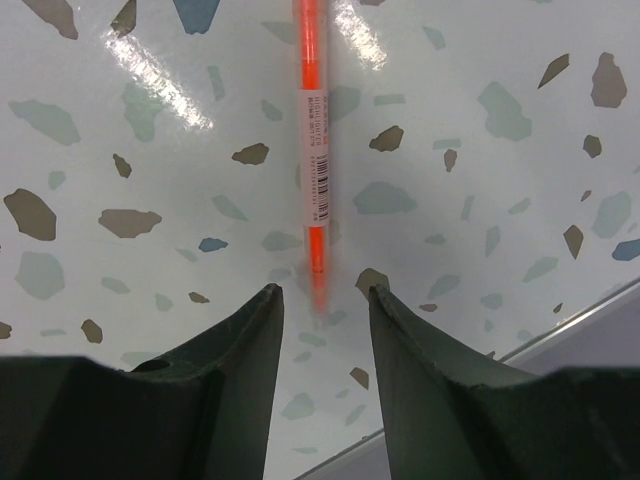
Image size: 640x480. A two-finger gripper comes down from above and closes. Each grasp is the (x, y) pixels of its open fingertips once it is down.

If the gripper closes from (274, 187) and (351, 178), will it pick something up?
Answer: Yes

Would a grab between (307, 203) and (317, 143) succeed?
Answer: No

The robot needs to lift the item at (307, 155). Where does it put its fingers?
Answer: [[268, 180], [355, 174]]

